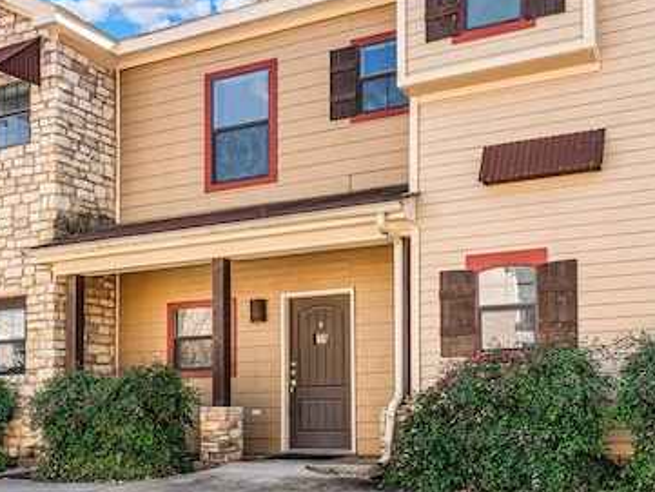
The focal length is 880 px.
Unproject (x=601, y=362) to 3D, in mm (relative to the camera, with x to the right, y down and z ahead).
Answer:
(2715, 1151, 8608)

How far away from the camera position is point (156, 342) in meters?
12.8

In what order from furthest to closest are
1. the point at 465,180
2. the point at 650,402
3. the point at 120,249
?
the point at 120,249
the point at 465,180
the point at 650,402

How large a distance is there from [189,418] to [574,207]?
5.21 meters

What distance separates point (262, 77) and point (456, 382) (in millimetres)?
5504

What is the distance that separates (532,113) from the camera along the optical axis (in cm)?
942

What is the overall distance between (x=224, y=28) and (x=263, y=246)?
3.31m

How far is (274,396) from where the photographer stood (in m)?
11.8

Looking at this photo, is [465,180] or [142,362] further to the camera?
[142,362]

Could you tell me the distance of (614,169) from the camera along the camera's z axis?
883 centimetres

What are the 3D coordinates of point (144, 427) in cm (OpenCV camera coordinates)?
(-209, 208, 1026)

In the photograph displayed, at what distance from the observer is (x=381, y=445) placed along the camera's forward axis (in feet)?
33.0

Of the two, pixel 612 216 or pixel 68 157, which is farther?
pixel 68 157

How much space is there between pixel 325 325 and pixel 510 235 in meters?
3.28

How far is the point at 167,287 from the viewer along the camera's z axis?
12.8 metres

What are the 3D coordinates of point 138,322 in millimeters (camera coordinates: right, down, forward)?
(-2722, 1105, 13010)

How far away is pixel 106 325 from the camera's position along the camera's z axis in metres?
12.9

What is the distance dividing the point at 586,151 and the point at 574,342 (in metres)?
1.94

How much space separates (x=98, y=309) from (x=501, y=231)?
6.22 meters

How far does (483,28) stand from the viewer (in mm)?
9519

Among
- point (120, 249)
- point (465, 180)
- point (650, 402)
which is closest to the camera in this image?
point (650, 402)

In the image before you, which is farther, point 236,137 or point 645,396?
point 236,137

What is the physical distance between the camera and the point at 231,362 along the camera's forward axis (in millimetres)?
11943
